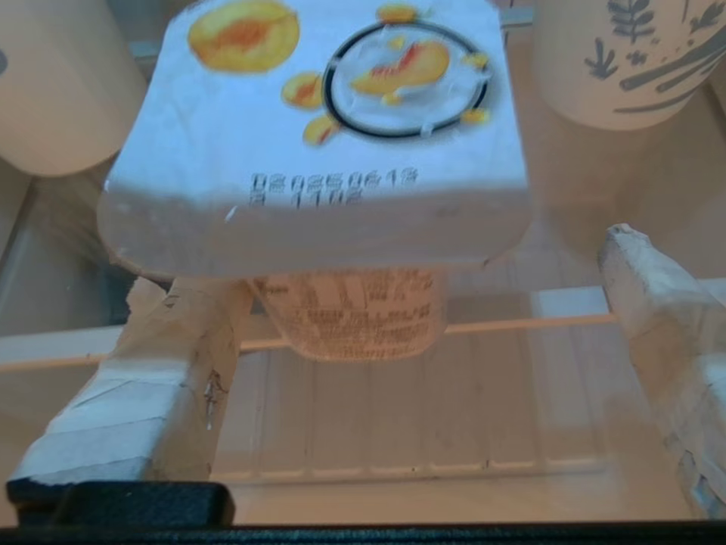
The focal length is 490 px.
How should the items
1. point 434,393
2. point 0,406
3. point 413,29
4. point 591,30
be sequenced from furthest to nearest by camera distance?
point 434,393 > point 0,406 > point 591,30 > point 413,29

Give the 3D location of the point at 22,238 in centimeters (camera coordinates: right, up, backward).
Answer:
(-14.0, 1.4, -21.0)

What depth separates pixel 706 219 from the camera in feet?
0.67

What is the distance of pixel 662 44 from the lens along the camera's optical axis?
0.12m

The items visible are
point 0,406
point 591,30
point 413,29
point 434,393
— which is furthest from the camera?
point 434,393

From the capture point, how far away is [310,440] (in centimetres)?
26.4

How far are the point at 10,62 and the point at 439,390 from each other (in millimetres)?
224

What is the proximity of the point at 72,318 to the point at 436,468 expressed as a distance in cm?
19.3

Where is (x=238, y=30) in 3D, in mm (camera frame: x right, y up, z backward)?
(-22, 43, -89)

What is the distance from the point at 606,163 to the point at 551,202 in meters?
0.04

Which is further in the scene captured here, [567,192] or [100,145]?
[567,192]

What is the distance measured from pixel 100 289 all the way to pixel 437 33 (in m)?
0.23

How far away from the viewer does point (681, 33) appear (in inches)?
4.46

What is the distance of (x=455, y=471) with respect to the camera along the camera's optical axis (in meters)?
0.25

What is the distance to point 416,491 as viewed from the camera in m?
0.25

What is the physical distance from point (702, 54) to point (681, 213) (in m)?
0.12

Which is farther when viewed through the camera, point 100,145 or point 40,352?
point 100,145

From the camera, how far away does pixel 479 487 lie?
0.794ft

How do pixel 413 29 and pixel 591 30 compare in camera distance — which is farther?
pixel 591 30

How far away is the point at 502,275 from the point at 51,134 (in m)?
0.23

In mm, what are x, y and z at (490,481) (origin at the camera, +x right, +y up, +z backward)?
(64, -105, -242)

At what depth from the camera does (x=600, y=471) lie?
0.774ft

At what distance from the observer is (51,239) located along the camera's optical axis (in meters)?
0.22
